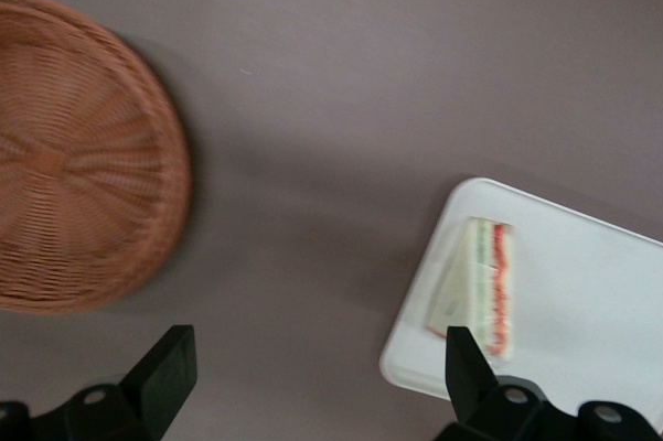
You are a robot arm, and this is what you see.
Input: How far in front of the tool tip does the tray at (585, 312) sit along the approach axis, ignoring sideways offset?
Output: 313 millimetres.
Input: In the approach direction, what's the distance between the fingertips and the basket at (78, 157)?
Output: 274 millimetres.
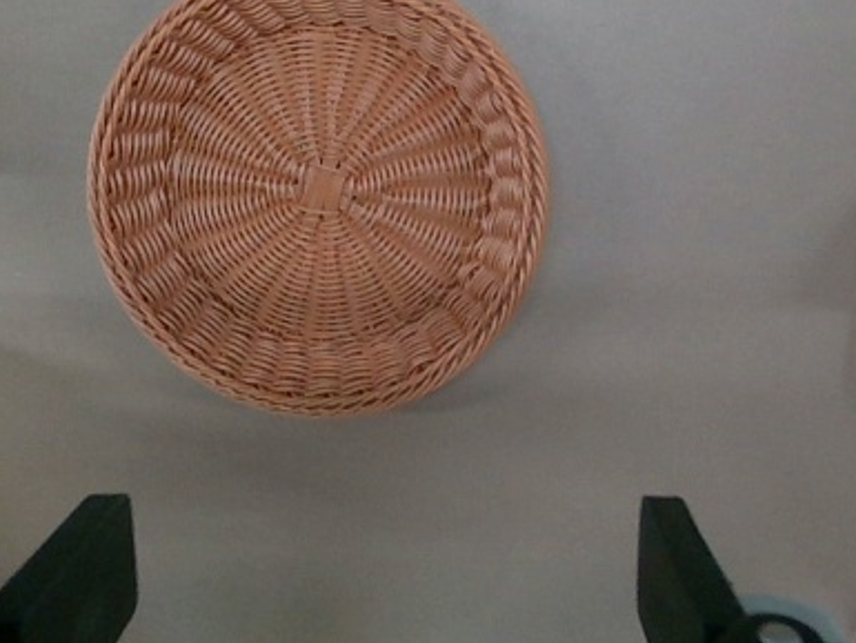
Input: How far in front of the tool tip does the reddish-brown wicker basket at (319, 181) sit along the approach axis, ignoring sideways offset?
Output: 441 millimetres.
